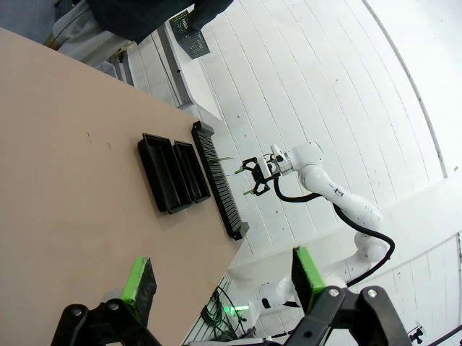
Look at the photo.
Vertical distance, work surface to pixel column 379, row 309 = 30 cm
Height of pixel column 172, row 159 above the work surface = 2 cm
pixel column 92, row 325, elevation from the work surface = 20 cm
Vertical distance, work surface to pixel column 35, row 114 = 0 cm
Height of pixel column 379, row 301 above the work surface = 30 cm
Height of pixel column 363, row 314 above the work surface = 30 cm
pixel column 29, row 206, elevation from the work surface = 0 cm
